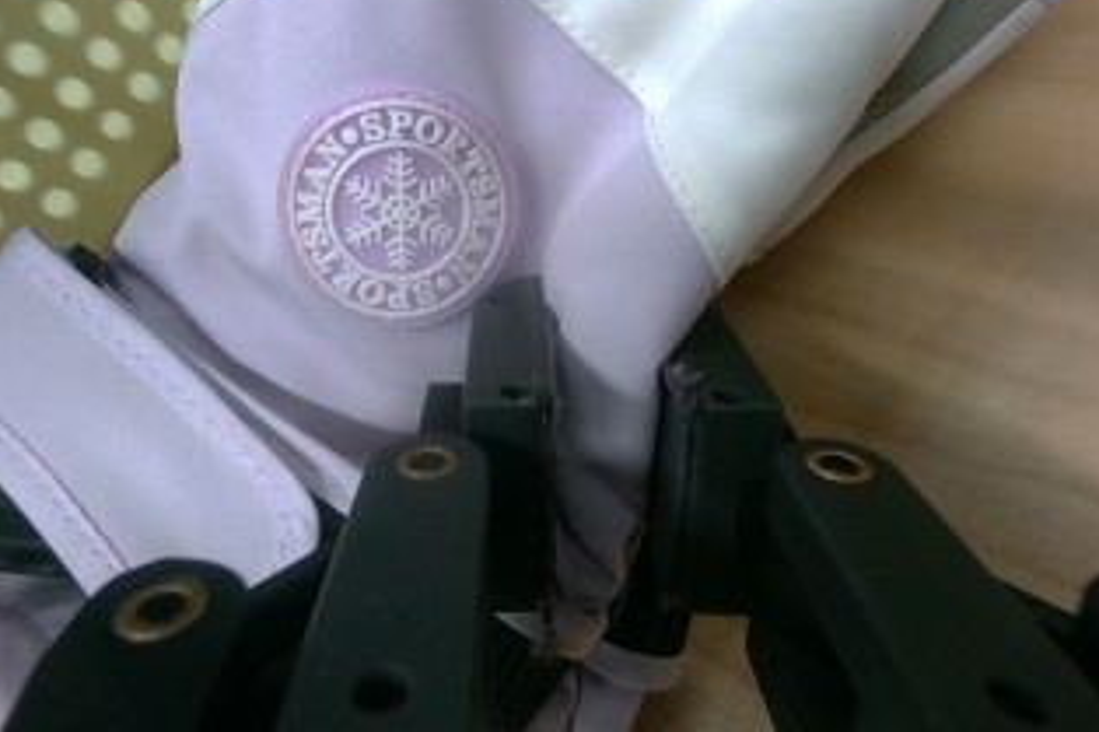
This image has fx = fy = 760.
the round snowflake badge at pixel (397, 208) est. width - 0.027 m
